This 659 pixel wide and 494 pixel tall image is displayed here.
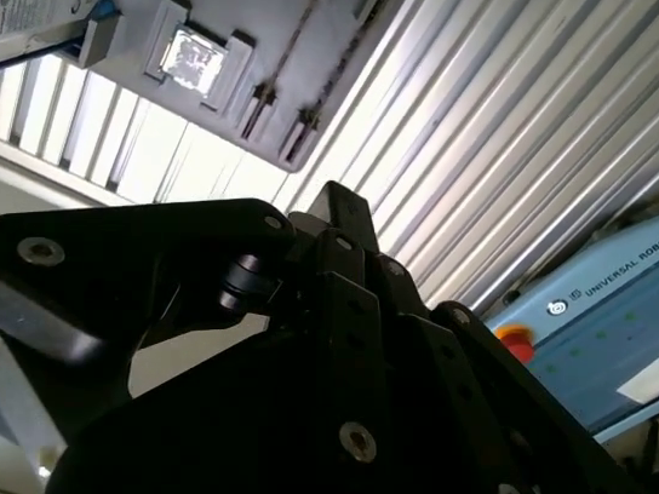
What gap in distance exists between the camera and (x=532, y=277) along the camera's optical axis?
1.447 ft

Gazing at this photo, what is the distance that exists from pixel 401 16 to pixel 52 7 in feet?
0.696

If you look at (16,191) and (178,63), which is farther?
(16,191)

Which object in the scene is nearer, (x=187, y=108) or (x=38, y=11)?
(x=38, y=11)

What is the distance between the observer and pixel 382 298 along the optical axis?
115 mm

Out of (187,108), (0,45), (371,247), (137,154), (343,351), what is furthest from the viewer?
(137,154)

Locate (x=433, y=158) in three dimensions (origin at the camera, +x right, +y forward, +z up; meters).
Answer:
(0.081, 0.377, 0.070)

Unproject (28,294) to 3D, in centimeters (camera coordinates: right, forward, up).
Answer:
(-4.3, 6.6, -0.7)

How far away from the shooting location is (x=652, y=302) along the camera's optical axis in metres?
0.410

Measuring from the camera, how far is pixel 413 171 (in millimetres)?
383

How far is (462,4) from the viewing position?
0.316 metres

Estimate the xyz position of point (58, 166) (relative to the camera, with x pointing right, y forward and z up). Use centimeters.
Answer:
(-22.1, 38.0, 6.6)

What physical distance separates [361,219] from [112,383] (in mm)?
92

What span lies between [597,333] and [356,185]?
0.831 feet

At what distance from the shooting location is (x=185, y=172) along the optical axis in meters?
0.381

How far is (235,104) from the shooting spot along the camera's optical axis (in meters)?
0.341

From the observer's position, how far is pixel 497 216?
15.99 inches

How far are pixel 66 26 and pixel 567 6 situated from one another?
1.042 ft

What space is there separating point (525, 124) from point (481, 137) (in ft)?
0.107

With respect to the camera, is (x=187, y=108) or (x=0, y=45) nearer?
(x=0, y=45)

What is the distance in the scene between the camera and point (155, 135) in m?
0.363

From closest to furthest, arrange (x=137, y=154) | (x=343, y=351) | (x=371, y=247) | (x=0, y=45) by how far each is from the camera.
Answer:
(x=343, y=351) → (x=371, y=247) → (x=0, y=45) → (x=137, y=154)

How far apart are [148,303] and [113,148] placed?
33.5cm
